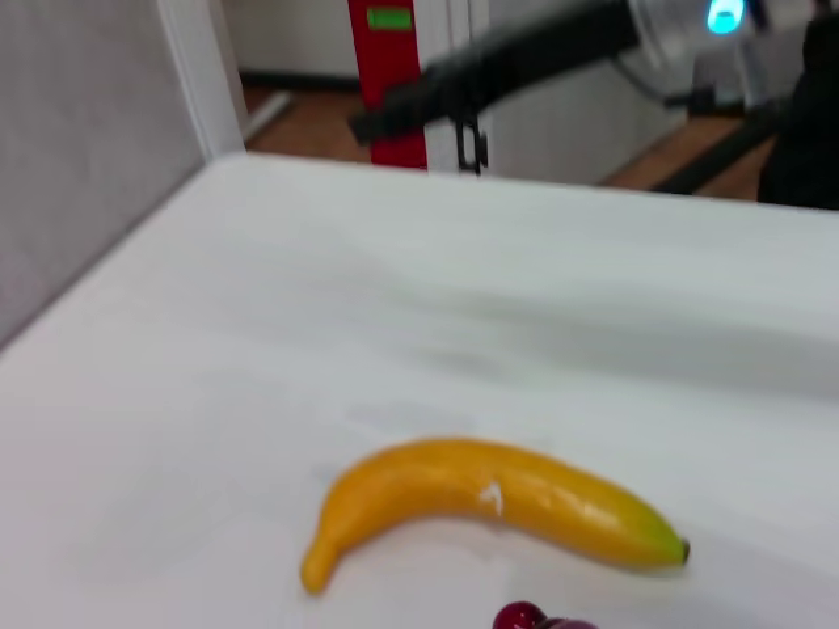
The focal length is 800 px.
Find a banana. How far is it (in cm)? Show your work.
Pixel: (490, 481)
Edges: (320, 520), (636, 497)
Span in pixels = √((636 - 320)² + (520 - 497)²) = 317 px
Actual span ≈ 17.3 cm
Depth = focal length · actual span / span in pixels = 800 · 17.3 / 317 = 43.7 cm
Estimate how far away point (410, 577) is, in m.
0.45
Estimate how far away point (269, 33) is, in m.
2.74
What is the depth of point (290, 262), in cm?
69.3
